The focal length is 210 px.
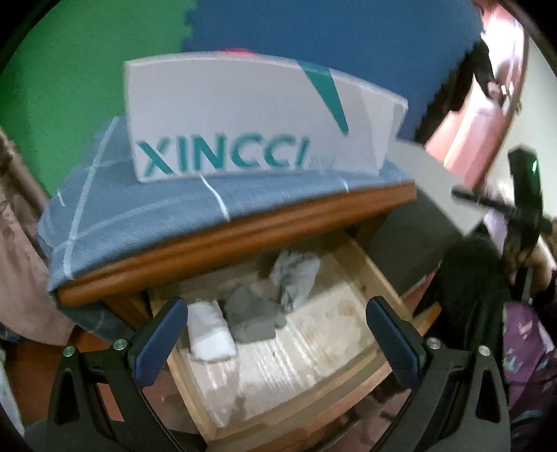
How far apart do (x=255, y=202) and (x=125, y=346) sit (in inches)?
5.38

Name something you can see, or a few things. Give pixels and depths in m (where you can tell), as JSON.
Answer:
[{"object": "white XINCCI box", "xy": [244, 118]}, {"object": "wooden drawer", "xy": [379, 278]}, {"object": "dark backpack", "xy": [487, 313]}, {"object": "dark grey folded garment", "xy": [252, 316], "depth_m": 0.332}, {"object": "blue checked cloth", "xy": [139, 216], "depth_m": 0.137}, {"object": "white folded garment", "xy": [209, 330], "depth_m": 0.267}]

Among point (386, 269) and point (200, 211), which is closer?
point (200, 211)

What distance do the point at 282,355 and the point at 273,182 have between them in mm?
260

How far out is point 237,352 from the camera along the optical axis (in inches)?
11.38

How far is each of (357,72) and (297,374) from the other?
2.462 feet

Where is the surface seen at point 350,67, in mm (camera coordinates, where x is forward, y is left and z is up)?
(441, -214, 484)

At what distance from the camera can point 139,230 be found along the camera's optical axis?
0.126 m

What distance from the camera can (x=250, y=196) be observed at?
0.174 metres

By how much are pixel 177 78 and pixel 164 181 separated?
0.094 metres

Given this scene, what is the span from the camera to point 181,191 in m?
0.166

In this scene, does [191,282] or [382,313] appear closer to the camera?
[382,313]

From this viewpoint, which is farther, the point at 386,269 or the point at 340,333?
the point at 386,269

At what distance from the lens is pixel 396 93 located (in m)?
0.552

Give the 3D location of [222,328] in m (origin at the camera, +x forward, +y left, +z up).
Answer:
(0.283, 0.076, -0.133)

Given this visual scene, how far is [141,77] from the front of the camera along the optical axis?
0.305 ft

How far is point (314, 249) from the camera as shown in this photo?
0.457m

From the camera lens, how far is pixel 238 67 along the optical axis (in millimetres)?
113
